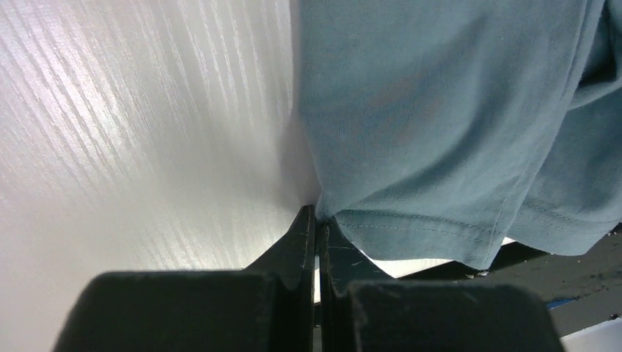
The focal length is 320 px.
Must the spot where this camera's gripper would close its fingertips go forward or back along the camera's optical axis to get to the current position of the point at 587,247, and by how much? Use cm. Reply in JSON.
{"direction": "forward", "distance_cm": 2.3}

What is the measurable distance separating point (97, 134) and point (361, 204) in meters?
0.109

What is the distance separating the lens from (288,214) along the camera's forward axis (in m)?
0.150

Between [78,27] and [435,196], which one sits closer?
[78,27]

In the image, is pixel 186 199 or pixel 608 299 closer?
pixel 186 199

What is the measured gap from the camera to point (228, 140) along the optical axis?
12.5 centimetres

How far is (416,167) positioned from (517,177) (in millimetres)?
56

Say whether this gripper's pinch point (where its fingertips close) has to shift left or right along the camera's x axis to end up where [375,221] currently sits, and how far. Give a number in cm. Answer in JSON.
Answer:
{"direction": "right", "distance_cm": 2.9}

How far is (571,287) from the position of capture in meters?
0.246

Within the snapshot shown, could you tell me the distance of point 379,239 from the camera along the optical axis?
0.523 ft

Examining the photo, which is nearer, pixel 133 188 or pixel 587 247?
pixel 133 188

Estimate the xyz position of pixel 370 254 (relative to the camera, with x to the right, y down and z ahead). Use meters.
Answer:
(0.028, 0.040, 0.162)

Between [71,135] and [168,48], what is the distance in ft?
0.153

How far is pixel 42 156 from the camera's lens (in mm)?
111

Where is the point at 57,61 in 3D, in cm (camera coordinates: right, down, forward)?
(-8.2, -3.6, 9.9)

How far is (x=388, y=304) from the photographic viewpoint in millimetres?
32

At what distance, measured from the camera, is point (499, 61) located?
12.6cm

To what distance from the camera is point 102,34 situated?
9.8 cm

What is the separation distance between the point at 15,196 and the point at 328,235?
4.58 inches

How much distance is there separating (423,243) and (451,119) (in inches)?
2.66

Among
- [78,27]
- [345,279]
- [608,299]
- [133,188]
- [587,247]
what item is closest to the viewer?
[345,279]

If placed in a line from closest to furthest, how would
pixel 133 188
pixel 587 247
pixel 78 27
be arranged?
pixel 78 27 → pixel 133 188 → pixel 587 247

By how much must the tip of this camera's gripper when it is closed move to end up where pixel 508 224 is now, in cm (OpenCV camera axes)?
(10.1, 0.6, 1.6)

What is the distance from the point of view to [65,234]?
0.128 meters

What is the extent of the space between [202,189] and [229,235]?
2.8 centimetres

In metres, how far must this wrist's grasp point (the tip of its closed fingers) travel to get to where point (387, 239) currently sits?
0.040

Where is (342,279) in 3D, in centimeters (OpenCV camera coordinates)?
(0.6, 2.3, 7.0)
